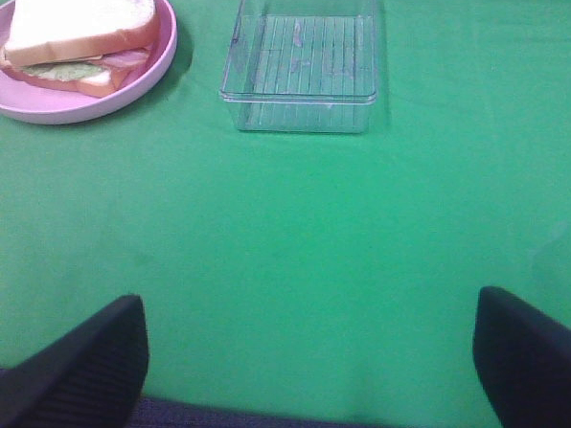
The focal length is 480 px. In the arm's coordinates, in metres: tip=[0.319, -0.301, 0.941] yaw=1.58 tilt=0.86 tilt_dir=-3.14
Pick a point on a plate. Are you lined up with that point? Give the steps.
Plate: at (26, 102)
Where the gripper would land if lowered straight down: (297, 409)
Offset right in the picture ≈ -0.253 m
Offset up in the picture ≈ 0.267 m
Picture right, in the arm's axes = (cos(yaw), sin(yaw)) = (cos(1.58), sin(1.58)) = (-0.009, 1.000)
Picture up, in the arm's axes = (-sin(yaw), cos(yaw)) = (-1.000, -0.009)
Move = offset right × picture right + offset up × picture up = -0.253 × (-0.009, 1.000) + 0.267 × (-1.000, -0.009) = (-0.265, -0.255) m
Target = tip + move = (0.319, -0.301) + (-0.265, -0.255) = (0.054, -0.556) m
Distance to move = √((-0.265)² + (-0.255)²) = 0.368 m
Lined up (within 0.02 m)? 0.368 ≥ 0.02, so no
